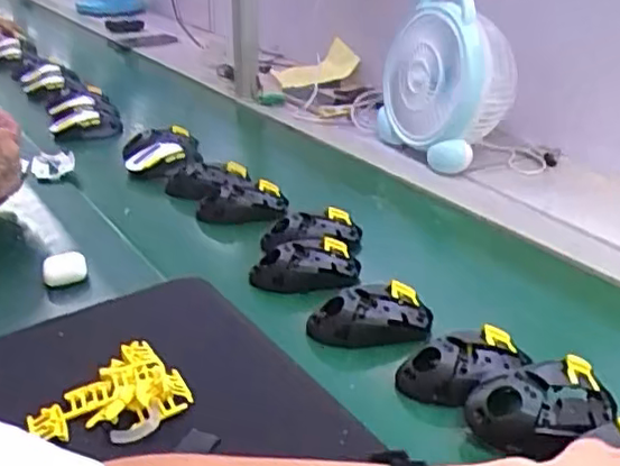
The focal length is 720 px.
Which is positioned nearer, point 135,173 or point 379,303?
point 379,303

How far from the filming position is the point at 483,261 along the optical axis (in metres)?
0.904

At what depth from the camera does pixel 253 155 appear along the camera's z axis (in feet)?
4.305

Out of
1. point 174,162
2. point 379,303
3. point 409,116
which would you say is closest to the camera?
point 379,303

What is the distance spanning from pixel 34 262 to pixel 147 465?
450mm

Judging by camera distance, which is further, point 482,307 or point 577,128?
point 577,128

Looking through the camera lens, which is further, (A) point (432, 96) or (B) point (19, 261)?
(A) point (432, 96)

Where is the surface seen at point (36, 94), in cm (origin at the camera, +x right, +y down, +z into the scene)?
(-53.5, -27.0, 140.0)

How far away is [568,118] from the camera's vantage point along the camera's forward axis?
1160mm

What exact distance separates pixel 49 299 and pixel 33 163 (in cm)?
36.8

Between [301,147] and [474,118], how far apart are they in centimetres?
30.0

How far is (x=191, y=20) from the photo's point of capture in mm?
1802

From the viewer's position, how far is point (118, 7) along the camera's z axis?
6.661 ft

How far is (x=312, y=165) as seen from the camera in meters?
1.127

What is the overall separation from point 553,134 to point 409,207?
0.374 metres

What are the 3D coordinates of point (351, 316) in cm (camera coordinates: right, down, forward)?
(3.9, 7.7, 66.9)

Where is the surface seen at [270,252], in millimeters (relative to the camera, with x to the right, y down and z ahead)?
(-43, 21, 782)

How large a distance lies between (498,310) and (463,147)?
0.948 ft

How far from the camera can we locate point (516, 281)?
0.876m

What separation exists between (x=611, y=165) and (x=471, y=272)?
1.540 ft

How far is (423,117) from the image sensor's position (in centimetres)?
110.6

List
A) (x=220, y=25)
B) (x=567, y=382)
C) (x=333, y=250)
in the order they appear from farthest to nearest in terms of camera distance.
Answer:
(x=220, y=25) → (x=333, y=250) → (x=567, y=382)

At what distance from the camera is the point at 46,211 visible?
952 mm
